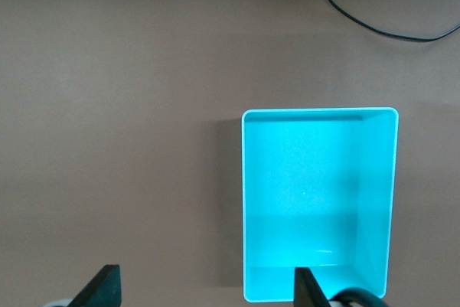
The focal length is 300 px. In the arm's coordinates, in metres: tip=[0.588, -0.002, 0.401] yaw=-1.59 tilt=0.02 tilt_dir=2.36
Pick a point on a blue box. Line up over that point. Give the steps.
Blue box: pixel (318, 165)
Where the gripper would land: (223, 169)
Error right in the picture ~ 0.179 m
Error up in the picture ~ 0.005 m
Picture right, in the arm's axes = (cos(yaw), sin(yaw)) = (cos(-1.59), sin(-1.59)) = (-0.019, -1.000)
Picture up, in the arm's axes = (-sin(yaw), cos(yaw)) = (1.000, -0.019)
Move = error right * picture right + error up * picture up = 0.179 * (-0.019, -1.000) + 0.005 * (1.000, -0.019) = (0.002, -0.179) m
New position = tip + move = (0.588, -0.002) + (0.002, -0.179) = (0.590, -0.181) m
Distance to move = sqrt(0.002**2 + (-0.179)**2) = 0.179 m
Already lined up (within 0.02 m)? 0.179 >= 0.02, so no
